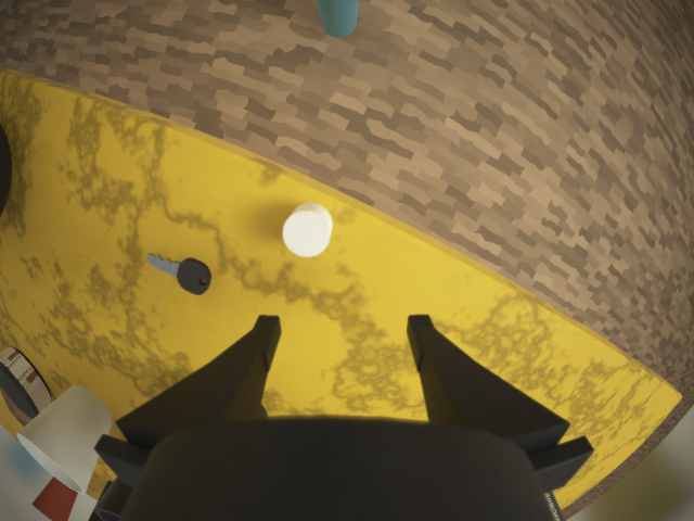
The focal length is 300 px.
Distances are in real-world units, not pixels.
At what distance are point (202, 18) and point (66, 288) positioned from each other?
2.811 feet

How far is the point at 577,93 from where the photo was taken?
661 mm

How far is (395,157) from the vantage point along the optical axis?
762 mm

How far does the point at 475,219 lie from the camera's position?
822 millimetres

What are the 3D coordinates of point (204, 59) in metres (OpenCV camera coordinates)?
(-0.393, -0.555, 0.649)

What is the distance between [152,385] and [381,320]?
174 mm

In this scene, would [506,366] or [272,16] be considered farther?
[272,16]

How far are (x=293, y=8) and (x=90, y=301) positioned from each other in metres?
0.828

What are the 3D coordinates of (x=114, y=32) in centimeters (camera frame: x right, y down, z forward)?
(-75.1, -73.7, 57.8)

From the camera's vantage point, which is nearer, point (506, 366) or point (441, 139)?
point (506, 366)

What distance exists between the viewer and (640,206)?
2.571ft

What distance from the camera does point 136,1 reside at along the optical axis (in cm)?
54.5

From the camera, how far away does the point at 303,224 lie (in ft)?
0.391

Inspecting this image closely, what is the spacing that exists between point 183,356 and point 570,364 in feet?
0.879

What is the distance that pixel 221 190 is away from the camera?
5.13 inches

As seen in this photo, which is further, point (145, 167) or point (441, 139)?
point (441, 139)

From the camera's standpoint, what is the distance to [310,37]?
2.100 ft
